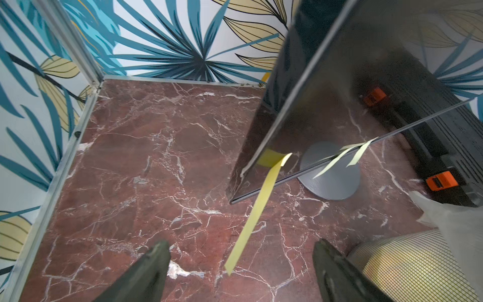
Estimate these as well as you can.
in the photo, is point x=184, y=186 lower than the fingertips no
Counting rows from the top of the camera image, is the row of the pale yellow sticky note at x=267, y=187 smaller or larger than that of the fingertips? smaller
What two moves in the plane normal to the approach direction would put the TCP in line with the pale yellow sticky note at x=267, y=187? right 1.6 centimetres; up 2.1 centimetres
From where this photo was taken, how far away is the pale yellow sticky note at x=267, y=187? 10.6 centimetres
